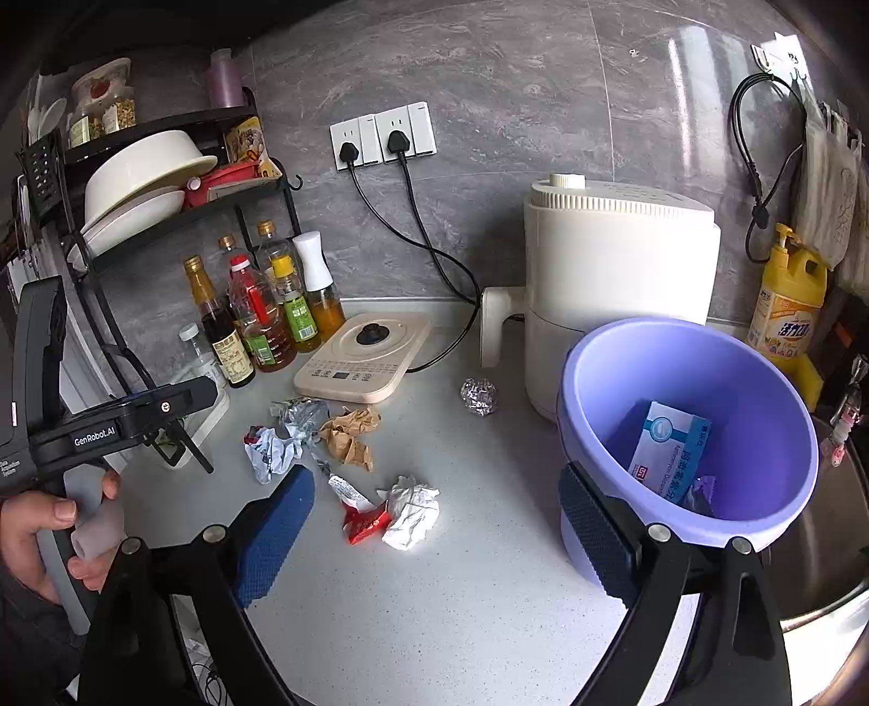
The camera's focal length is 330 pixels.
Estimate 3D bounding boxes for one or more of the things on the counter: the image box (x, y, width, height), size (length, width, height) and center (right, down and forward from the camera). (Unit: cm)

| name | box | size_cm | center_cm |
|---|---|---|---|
| crumpled white paper | [382, 476, 58, 74] | [8.1, 4.7, 2.4] | [-2.1, 14.5, 29.2] |
| red wrapper | [342, 502, 49, 43] | [5.1, 3.7, 2.2] | [-6.8, 16.2, 28.1] |
| crumpled brown paper | [319, 407, 62, 65] | [7.2, 6.4, 3.7] | [-9.9, 10.0, 37.0] |
| crumpled foil ball | [460, 378, 37, 39] | [3.6, 3.0, 3.8] | [5.4, 5.5, 39.7] |

